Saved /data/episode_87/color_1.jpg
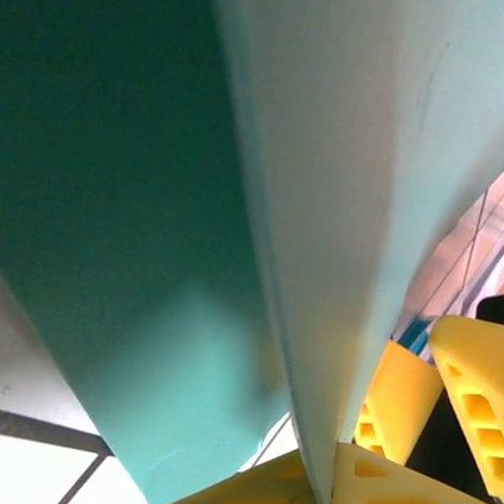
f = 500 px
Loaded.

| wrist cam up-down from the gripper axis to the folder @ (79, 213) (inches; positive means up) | 2.0 |
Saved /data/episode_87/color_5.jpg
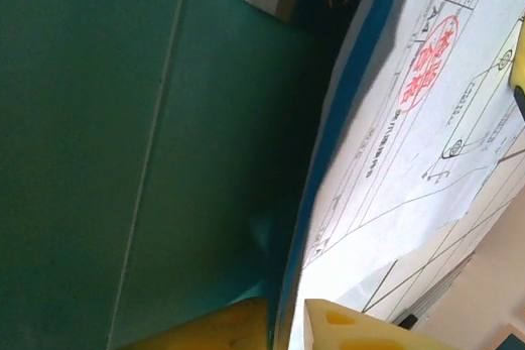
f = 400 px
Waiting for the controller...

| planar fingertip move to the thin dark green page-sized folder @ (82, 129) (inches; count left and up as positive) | 0.9, 2.2 |
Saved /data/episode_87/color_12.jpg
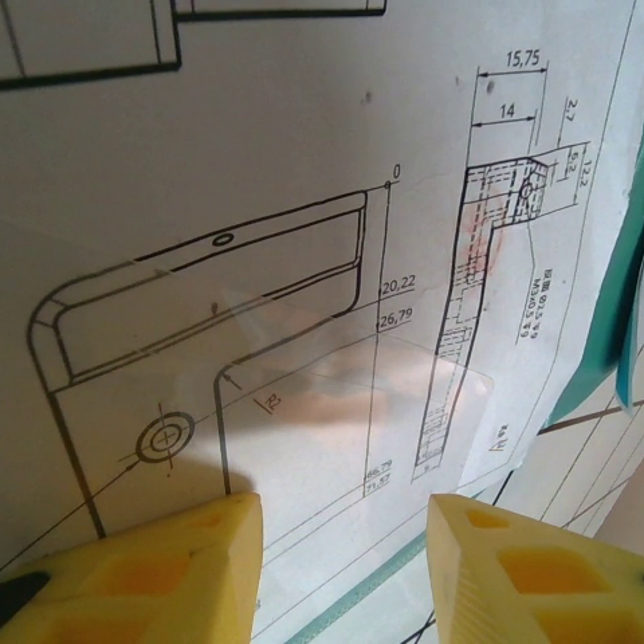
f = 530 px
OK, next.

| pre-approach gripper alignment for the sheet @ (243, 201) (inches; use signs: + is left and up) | 0.5, 2.3 |
